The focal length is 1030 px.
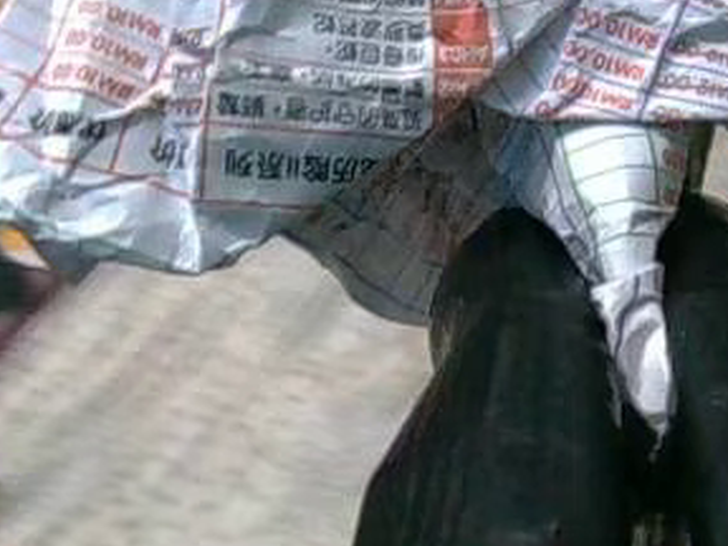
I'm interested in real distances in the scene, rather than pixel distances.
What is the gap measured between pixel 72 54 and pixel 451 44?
1.39 inches

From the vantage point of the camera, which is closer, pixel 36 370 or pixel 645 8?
pixel 645 8

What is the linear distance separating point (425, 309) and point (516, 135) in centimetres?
2.8

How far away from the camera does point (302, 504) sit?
531mm

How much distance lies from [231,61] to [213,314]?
1.805 feet

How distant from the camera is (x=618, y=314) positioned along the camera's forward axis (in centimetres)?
7.5

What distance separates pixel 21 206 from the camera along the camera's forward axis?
95 millimetres

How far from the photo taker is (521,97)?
9.1cm

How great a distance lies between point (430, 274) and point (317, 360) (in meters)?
0.49

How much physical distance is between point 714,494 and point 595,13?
49 millimetres

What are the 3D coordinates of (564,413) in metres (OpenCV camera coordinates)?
(0.012, 0.008, 0.062)

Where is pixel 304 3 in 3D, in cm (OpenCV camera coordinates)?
(-0.5, -2.5, 9.4)

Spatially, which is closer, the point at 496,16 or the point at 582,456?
the point at 582,456

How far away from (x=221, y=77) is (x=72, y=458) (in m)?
0.50

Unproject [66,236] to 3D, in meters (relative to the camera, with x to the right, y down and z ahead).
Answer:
(-0.025, -0.003, 0.095)

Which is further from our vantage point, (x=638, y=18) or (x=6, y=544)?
(x=6, y=544)

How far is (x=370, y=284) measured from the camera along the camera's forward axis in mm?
118

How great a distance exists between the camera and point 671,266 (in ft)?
0.27

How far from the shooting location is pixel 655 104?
0.09 metres

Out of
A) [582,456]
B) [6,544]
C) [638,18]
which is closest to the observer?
[582,456]

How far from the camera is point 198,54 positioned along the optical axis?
0.10 m

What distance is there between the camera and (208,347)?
0.62 m

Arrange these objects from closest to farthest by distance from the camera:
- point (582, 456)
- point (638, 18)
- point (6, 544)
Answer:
point (582, 456)
point (638, 18)
point (6, 544)
